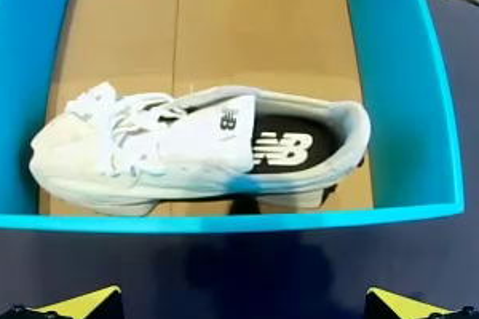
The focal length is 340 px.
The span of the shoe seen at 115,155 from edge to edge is 0.076 m.
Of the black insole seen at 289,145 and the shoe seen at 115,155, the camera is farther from the black insole.
